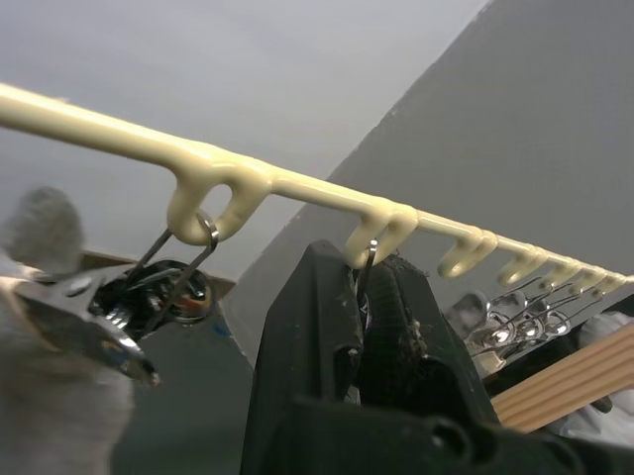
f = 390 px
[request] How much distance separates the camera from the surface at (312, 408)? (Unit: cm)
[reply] 5.1 cm.
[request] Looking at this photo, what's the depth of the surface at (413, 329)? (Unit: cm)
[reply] 6.7 cm.
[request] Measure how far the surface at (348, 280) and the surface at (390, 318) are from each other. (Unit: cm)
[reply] 1.1 cm.
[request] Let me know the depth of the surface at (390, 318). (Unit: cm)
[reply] 7.3 cm.
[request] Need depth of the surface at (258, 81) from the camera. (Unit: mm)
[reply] 747 mm.
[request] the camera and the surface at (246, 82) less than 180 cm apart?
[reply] Yes.
